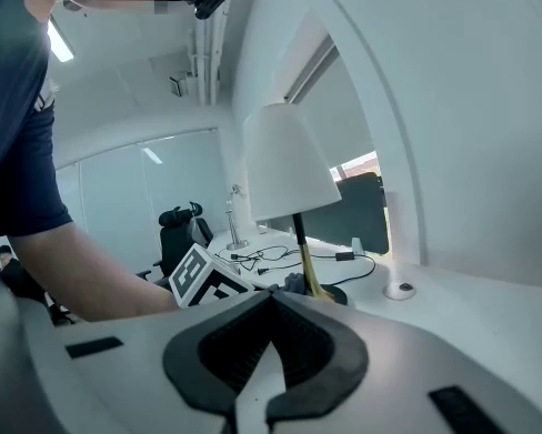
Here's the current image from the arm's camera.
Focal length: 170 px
nearer the camera, point (224, 72) or point (367, 255): point (367, 255)
point (378, 281) distance from viewpoint: 34 cm
distance from camera to point (413, 308): 22 cm
point (252, 118) depth value: 24 cm
depth order point (270, 225) vs point (142, 101) - farther: point (142, 101)
